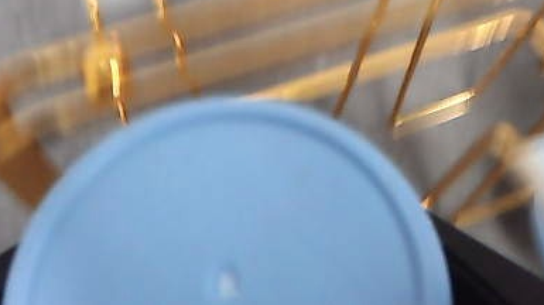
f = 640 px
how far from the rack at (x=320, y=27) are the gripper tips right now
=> 222 mm
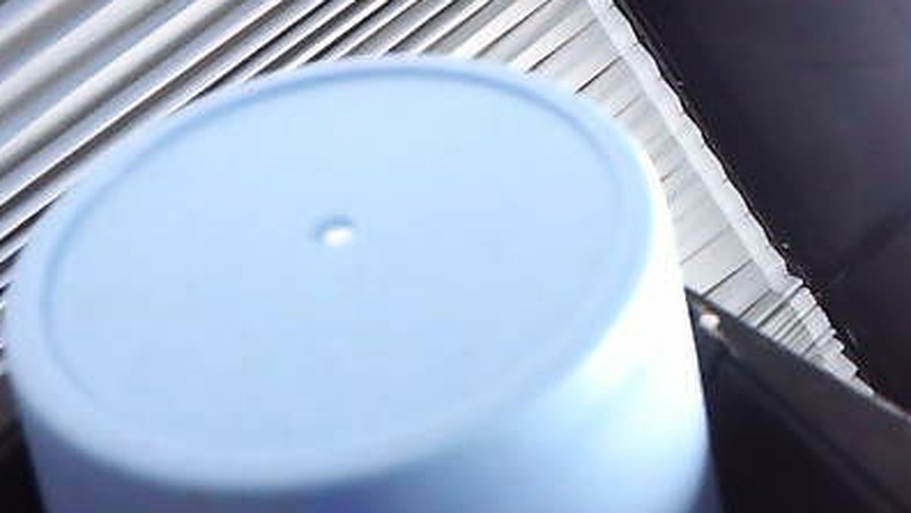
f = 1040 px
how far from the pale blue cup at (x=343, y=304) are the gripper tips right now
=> 45 mm
